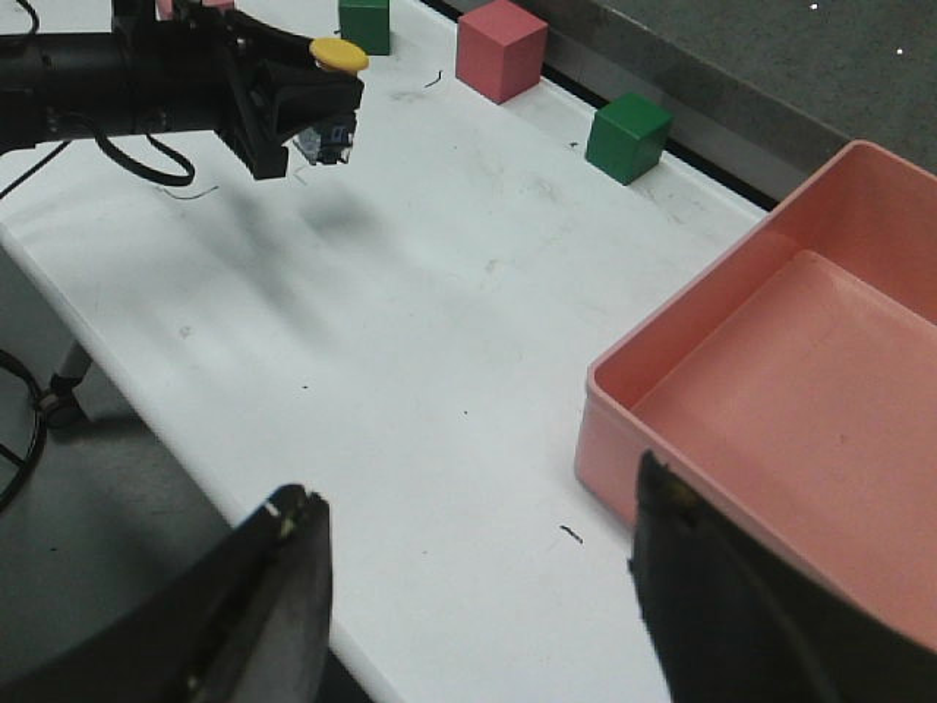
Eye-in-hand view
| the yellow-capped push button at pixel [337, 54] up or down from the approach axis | up |
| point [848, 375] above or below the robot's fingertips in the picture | above |
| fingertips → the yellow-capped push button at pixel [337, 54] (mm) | 420 |
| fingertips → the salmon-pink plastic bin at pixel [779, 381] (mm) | 440 |
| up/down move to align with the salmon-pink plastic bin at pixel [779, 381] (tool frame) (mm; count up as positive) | -135 |
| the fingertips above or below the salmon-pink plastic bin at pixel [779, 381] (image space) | below |
